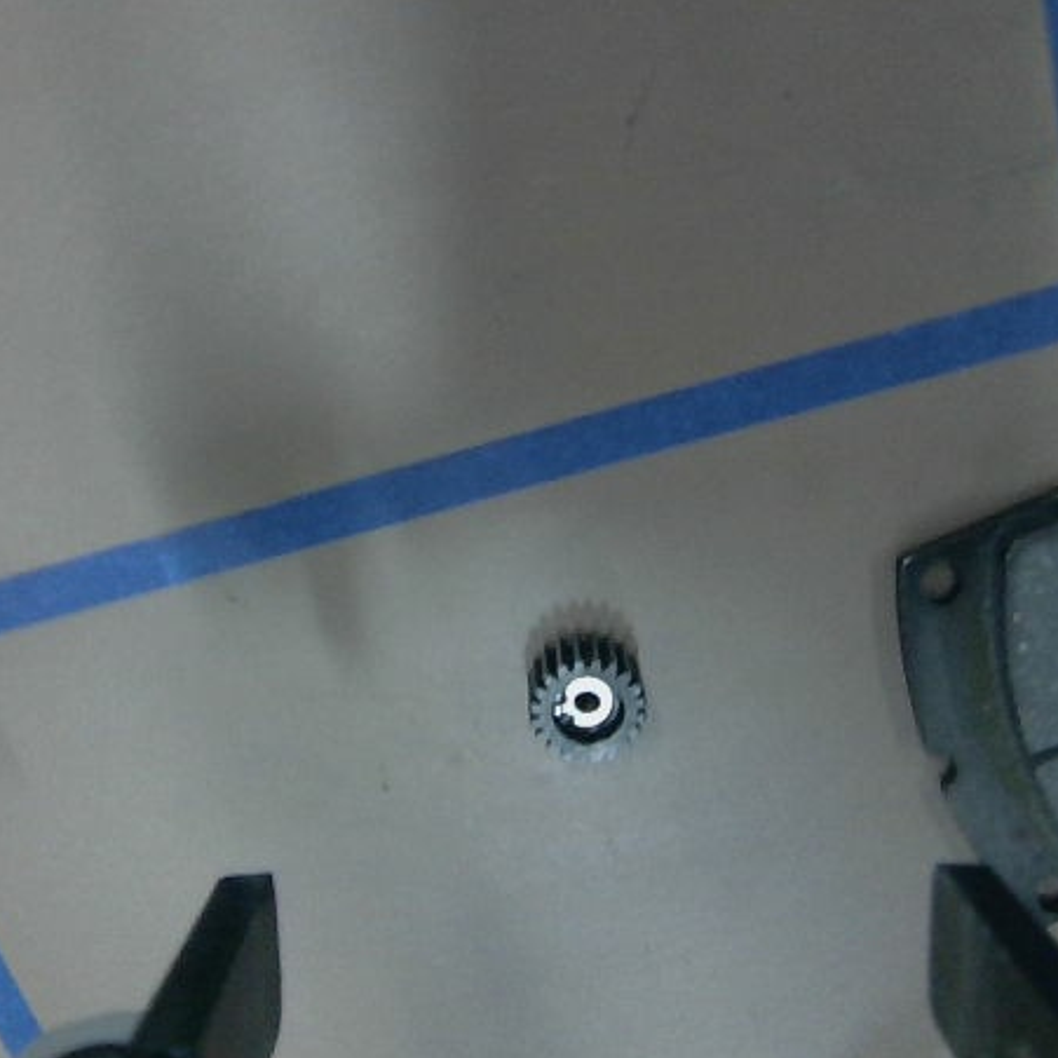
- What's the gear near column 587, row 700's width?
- 0.8 in.
